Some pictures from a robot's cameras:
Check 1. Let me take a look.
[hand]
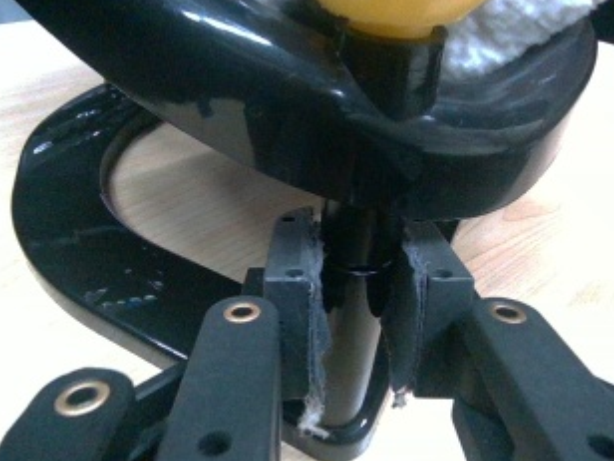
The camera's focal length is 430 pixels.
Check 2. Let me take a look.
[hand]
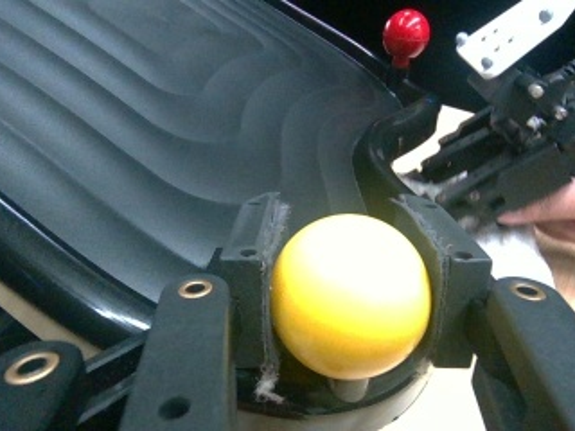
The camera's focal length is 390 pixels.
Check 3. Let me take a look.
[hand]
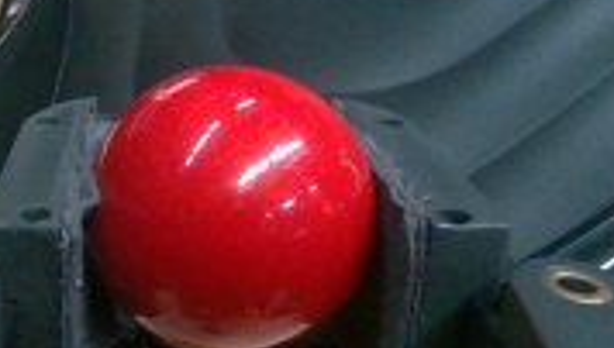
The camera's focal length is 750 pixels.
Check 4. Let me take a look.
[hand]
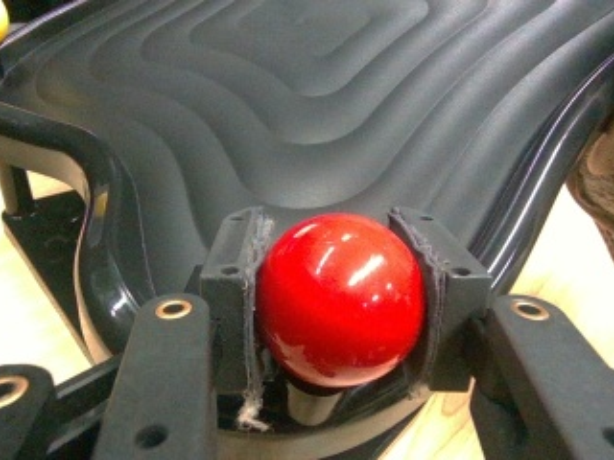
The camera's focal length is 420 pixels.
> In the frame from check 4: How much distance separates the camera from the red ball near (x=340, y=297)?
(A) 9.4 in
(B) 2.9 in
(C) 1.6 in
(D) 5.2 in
(B)
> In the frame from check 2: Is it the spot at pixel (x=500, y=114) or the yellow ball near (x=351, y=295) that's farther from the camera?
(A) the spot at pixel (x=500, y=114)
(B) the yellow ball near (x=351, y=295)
(A)
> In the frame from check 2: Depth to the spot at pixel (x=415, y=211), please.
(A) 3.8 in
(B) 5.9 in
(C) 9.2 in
(A)
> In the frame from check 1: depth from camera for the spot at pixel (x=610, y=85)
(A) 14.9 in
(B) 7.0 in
(A)
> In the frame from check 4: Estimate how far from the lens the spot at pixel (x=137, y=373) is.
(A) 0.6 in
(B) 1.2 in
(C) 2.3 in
(C)
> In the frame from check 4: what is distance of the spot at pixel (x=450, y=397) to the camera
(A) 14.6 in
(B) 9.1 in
(B)
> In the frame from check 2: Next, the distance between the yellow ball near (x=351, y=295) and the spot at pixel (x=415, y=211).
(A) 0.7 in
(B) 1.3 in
(B)
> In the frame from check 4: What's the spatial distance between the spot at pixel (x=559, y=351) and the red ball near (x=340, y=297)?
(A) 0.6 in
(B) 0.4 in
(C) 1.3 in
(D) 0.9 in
(C)
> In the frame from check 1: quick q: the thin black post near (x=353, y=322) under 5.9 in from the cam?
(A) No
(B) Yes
(B)
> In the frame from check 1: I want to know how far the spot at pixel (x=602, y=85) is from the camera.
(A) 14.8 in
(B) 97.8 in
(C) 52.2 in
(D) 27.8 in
(A)
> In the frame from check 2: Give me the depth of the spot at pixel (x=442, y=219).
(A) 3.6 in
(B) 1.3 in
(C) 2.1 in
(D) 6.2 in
(A)
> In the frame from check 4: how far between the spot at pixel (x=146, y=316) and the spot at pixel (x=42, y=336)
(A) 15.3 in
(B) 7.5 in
(B)
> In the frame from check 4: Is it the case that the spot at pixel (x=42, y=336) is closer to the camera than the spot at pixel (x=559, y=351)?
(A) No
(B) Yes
(A)
